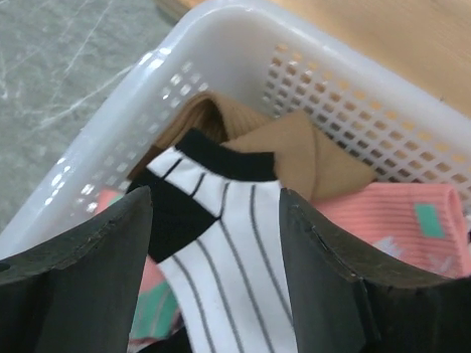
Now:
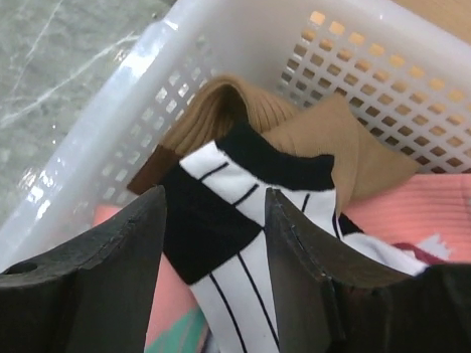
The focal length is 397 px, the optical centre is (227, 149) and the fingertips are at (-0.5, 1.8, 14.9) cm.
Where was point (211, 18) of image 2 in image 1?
[195, 48]
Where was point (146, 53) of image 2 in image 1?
[142, 74]
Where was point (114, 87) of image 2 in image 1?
[117, 99]
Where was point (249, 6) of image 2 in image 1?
[227, 38]
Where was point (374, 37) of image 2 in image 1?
[325, 66]
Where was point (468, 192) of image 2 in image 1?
[412, 199]
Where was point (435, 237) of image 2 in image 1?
[388, 239]
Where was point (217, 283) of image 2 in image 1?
[180, 262]
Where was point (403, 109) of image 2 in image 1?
[357, 125]
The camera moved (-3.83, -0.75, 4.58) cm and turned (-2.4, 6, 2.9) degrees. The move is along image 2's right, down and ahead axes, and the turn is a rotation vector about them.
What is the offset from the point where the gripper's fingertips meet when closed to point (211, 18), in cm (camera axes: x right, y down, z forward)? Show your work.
Match in image 1: (195, 48)
Lens distortion: small
Corrected for the turn = (195, 48) rotated by (2.4, -6, -2.9) degrees = (146, 31)
Parallax in x = 146 - 211 = -65 px
Pixels from centre = 146 - 227 = -81 px
Depth = (focal length × move right - pixels from centre × move ahead) / parallax = (397 × (-3.83) - (-81) × 4.58) / (-65) = (-1520.51 - (-370.98)) / (-65) = -1149.53 / (-65) = 17.7 cm
Right of the camera = (x - centre x) × depth / focal length = (211 - 227) × 17.7 / 397 = -0.7 cm
Down from the camera = (y - centre y) × depth / focal length = (18 - 149) × 17.7 / 397 = -5.8 cm
From the fingertips = (right, down, depth) - fingertips = (-0.7, -5.8, 17.7) - (-0.5, 1.8, 14.9) = (-0.2, -7.6, 2.8) cm
Is that point where the fingertips would close? no
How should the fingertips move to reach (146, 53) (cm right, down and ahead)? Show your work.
Match in image 1: (142, 74)
Lens distortion: small
Corrected for the turn = (142, 74) rotated by (2.4, -6, -2.9) degrees = (92, 60)
Parallax in x = 92 - 146 = -54 px
Pixels from centre = 92 - 227 = -135 px
Depth = (focal length × move right - pixels from centre × move ahead) / parallax = (397 × (-3.83) - (-135) × 4.58) / (-54) = (-1520.51 - (-618.3)) / (-54) = -902.21 / (-54) = 16.7 cm
Right of the camera = (x - centre x) × depth / focal length = (146 - 227) × 16.7 / 397 = -3.4 cm
Down from the camera = (y - centre y) × depth / focal length = (53 - 149) × 16.7 / 397 = -4.0 cm
From the fingertips = (right, down, depth) - fingertips = (-3.4, -4.0, 16.7) - (-0.5, 1.8, 14.9) = (-2.9, -5.8, 1.8) cm
Is that point where the fingertips would close? no
